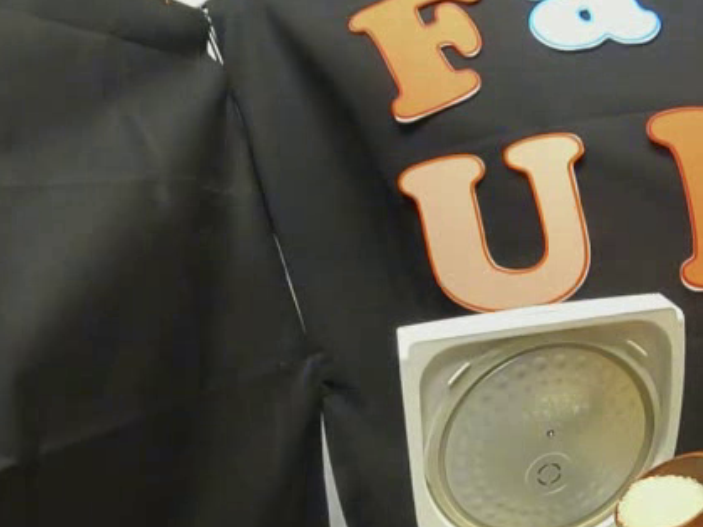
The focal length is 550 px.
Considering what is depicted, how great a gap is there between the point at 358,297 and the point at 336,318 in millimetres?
65

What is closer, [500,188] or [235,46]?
[500,188]

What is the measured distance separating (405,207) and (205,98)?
485 millimetres

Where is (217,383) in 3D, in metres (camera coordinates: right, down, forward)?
(-0.220, 0.222, 0.840)

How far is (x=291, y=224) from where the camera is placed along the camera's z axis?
3.551ft

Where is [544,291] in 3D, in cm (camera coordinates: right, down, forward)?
(31.9, 4.0, 84.7)

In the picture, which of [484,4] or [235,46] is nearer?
[484,4]

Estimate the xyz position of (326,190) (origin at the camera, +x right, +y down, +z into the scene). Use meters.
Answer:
(-0.046, -0.165, 1.059)

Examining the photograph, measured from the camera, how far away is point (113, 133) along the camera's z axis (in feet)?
2.623

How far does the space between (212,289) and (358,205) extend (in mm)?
341

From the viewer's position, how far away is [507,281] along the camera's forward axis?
2.905ft

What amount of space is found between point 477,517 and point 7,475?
0.518m

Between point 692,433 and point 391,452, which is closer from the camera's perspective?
point 692,433

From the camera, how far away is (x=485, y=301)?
2.983 feet

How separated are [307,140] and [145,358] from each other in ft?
1.984

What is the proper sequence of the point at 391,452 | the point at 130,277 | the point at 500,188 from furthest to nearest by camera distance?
the point at 391,452 → the point at 500,188 → the point at 130,277

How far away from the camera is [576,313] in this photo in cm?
38.6

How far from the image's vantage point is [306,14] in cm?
108.2

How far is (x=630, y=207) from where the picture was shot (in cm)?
76.1

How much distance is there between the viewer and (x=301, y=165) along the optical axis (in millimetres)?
1078

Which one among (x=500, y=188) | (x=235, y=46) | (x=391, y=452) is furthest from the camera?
(x=235, y=46)

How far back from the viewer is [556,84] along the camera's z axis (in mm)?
825

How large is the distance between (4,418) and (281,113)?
0.859 metres
